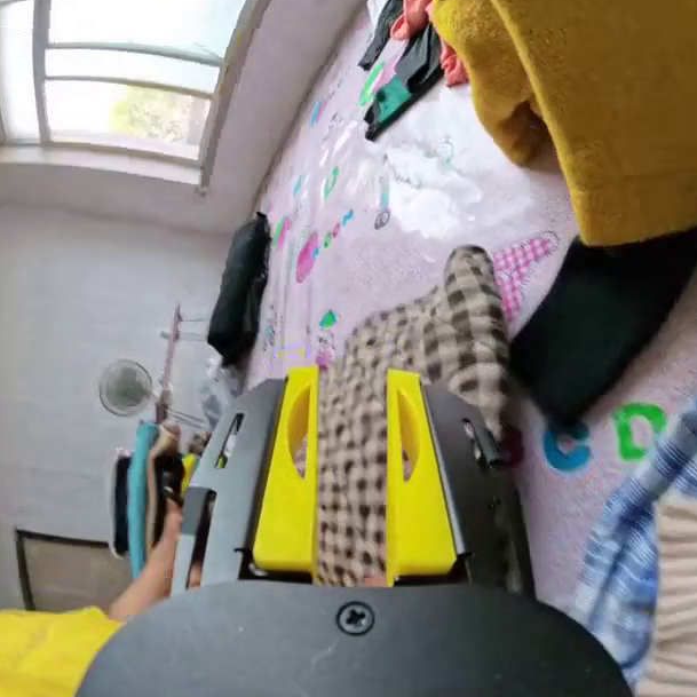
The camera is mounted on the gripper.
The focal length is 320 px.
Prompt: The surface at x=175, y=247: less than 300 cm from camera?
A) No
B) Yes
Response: B

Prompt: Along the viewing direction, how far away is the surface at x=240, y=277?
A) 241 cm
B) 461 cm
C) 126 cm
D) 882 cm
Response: C

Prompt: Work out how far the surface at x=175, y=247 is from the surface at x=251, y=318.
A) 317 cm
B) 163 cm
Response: B

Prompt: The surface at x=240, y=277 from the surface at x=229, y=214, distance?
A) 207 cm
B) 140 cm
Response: B

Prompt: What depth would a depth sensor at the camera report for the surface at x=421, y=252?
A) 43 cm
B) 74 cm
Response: A

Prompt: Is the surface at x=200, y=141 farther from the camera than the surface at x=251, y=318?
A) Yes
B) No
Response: A

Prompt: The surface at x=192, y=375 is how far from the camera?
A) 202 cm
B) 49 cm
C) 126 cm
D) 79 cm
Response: A

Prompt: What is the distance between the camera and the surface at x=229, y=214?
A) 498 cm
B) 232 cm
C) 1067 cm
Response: B

